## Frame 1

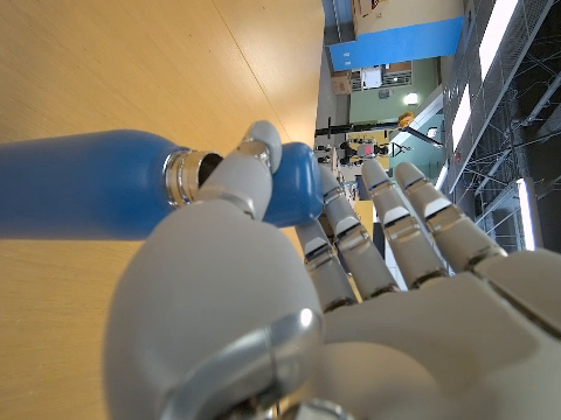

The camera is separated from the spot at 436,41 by 474 cm.
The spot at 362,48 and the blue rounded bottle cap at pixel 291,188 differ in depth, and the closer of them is the blue rounded bottle cap at pixel 291,188.
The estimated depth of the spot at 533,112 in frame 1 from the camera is 331 cm.
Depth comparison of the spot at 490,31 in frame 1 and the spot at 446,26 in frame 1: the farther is the spot at 446,26 in frame 1.
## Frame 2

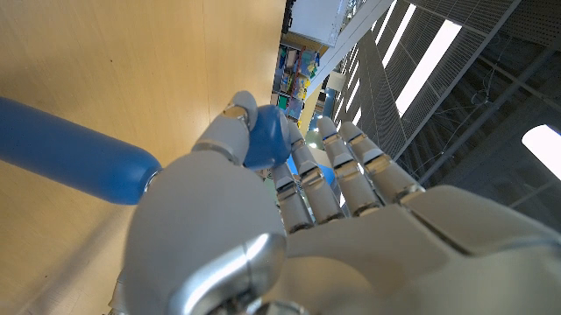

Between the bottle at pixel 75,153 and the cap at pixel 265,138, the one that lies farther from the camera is the bottle.
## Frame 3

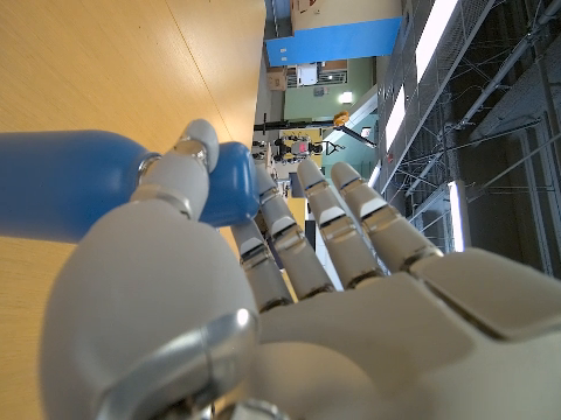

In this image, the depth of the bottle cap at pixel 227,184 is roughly 12 cm.
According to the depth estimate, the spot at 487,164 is 414 cm from the camera.
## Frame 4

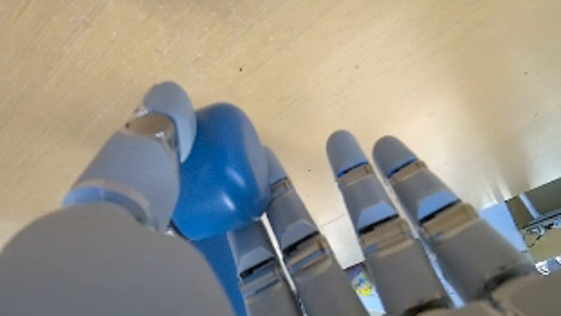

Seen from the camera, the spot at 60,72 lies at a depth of 21 cm.
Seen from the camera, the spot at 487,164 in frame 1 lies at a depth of 410 cm.
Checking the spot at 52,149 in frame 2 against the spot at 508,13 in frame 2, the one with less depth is the spot at 52,149 in frame 2.
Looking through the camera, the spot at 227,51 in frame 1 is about 60 cm away.
